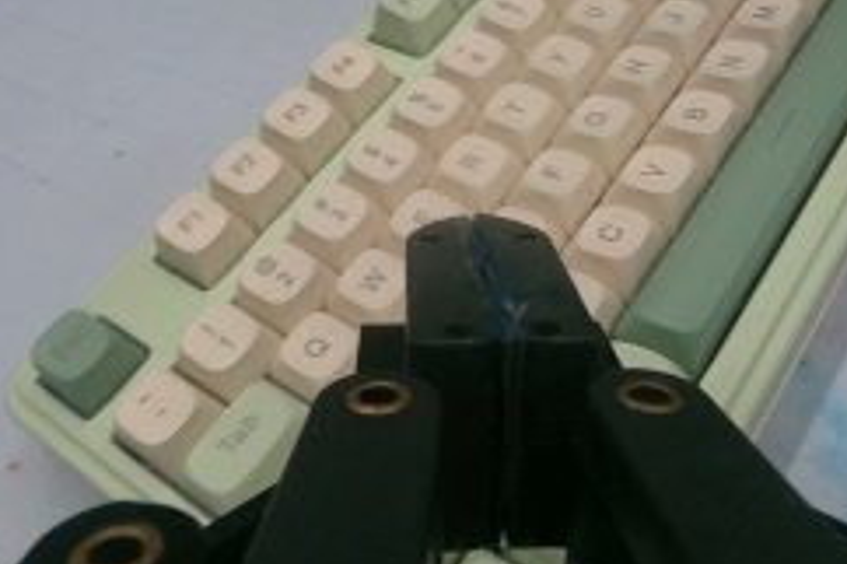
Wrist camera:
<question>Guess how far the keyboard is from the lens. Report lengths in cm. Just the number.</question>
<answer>15.6</answer>
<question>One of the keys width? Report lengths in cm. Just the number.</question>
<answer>1.7</answer>
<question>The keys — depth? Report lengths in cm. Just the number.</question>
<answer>17.1</answer>
